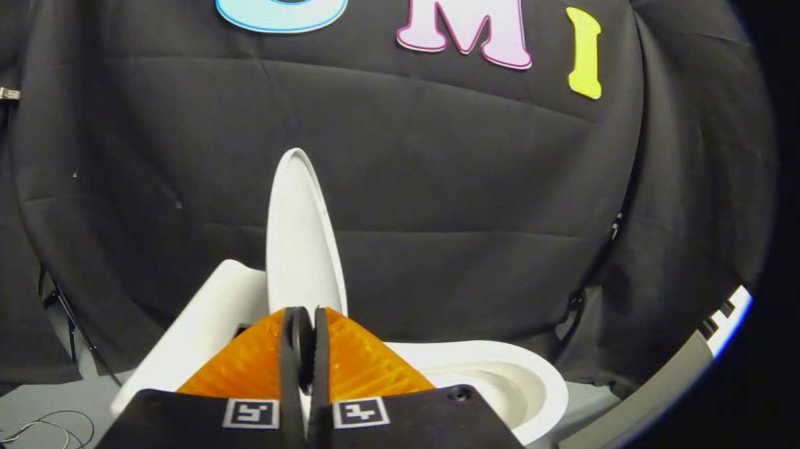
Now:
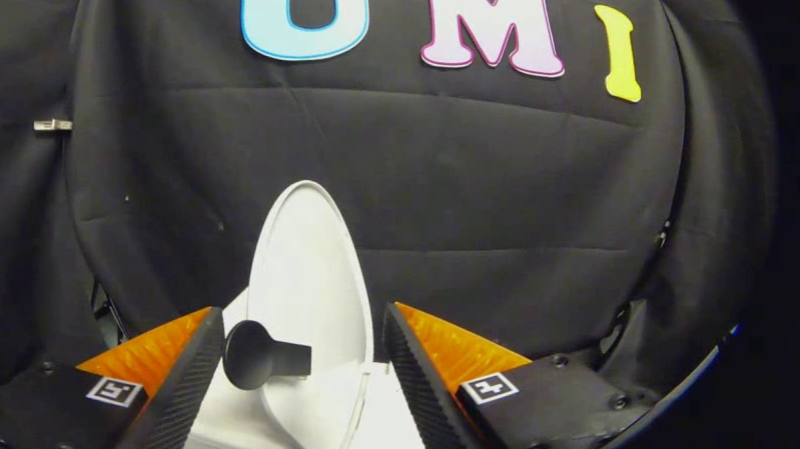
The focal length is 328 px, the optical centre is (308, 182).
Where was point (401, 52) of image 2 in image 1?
[376, 33]
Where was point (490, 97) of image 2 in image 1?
[459, 83]
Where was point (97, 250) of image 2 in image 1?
[44, 233]
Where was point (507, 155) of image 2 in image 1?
[472, 140]
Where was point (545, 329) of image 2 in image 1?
[503, 313]
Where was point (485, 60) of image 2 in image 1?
[457, 47]
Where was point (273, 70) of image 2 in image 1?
[244, 41]
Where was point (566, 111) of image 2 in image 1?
[530, 102]
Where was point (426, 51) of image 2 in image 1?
[401, 33]
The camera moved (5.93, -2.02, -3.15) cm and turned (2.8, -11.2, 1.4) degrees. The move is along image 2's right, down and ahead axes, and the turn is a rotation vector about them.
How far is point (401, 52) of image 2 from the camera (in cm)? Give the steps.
Same point in image 1: (376, 33)
Lens distortion: too large to triangulate
Depth by eye ≈ 65.0 cm
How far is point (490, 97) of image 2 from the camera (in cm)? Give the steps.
Same point in image 1: (459, 83)
Lens distortion: too large to triangulate
Depth by eye ≈ 63.5 cm
